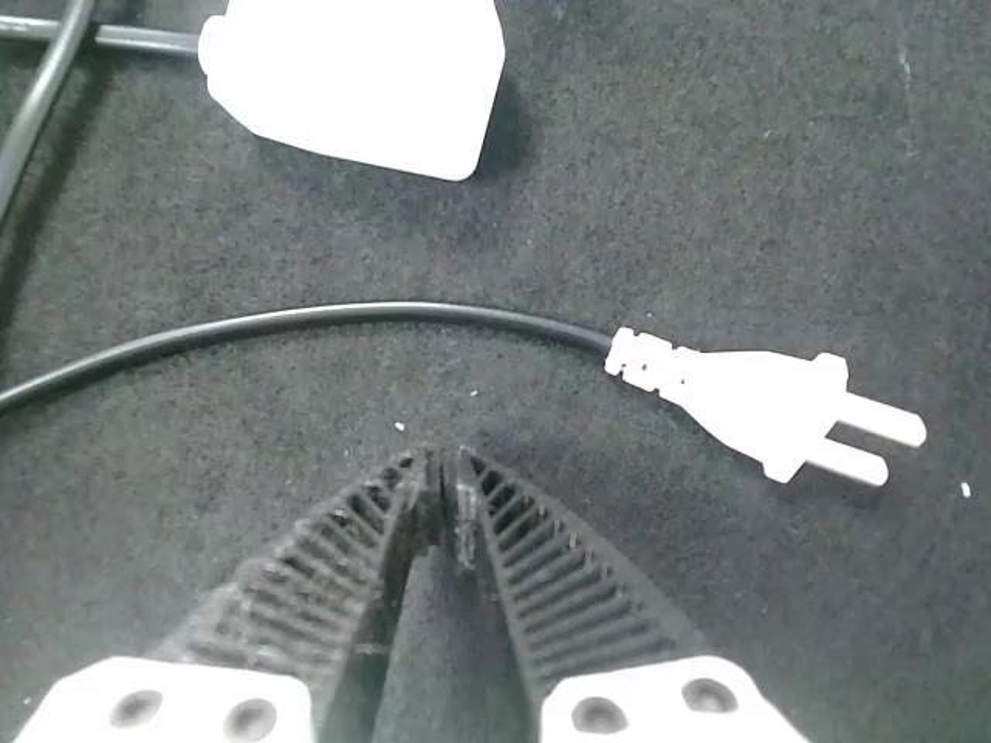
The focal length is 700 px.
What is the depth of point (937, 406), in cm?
12.9
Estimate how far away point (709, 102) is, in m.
0.13
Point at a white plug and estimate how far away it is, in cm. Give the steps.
Position in the image: (771, 406)
Edge pixels: (758, 460), (771, 353)
Size in the image = sqrt((771 - 758)^2 + (460 - 353)^2) = 108 px
Actual size: about 2.0 cm
Depth = focal length * actual size / size in the image = 700 * 2.0 / 108 = 13.0 cm
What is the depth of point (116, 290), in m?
0.14
